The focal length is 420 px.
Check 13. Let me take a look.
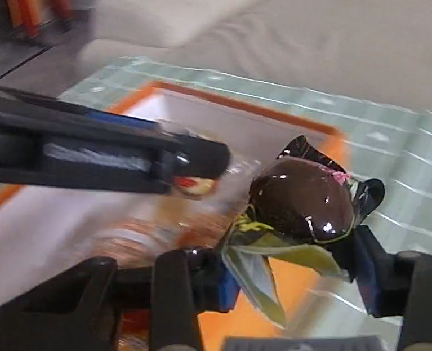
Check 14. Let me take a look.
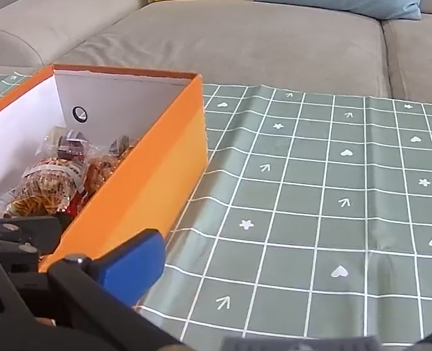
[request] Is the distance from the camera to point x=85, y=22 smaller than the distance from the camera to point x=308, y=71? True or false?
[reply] false
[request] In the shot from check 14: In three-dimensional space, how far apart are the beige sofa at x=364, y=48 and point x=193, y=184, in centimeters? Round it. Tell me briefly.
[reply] 53 centimetres
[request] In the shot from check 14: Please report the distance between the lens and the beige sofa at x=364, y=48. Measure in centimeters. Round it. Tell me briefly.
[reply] 80 centimetres.
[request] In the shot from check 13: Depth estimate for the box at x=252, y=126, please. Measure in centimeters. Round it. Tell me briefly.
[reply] Roughly 36 centimetres.
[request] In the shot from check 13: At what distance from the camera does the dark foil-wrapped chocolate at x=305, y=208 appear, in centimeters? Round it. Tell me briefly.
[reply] I'd estimate 13 centimetres.
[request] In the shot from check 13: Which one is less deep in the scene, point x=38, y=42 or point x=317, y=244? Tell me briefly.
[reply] Closer: point x=317, y=244
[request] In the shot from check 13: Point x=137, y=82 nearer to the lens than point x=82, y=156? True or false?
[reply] false
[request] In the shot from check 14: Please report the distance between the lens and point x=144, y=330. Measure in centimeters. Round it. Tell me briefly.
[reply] Depth: 7 centimetres.
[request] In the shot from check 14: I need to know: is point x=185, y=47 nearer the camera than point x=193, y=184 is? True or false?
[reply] false
